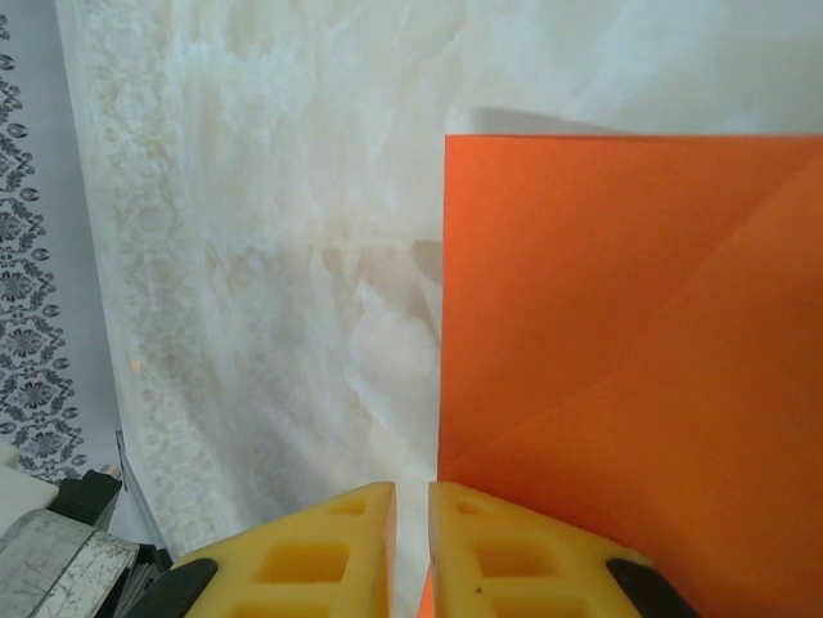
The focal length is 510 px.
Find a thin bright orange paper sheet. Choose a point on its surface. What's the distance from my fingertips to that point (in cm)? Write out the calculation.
Where the fingertips would meet: at (415, 505), depth: about 9.3 cm
Thin bright orange paper sheet: at (633, 282), depth: about 6.0 cm
Forward = object depth - fingertip depth = 6.0 - 9.3 = -3.3 cm
Right of the fingertips: about 2.6 cm
Down from the fingertips: about -3.9 cm
Distance = sqrt(forward^2 + right^2 + down^2) = sqrt((-3.3)^2 + 2.6^2 + (-3.9)^2) = 5.7 cm
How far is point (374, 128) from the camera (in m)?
0.100
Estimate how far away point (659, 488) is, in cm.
6.3
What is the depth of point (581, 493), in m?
0.071
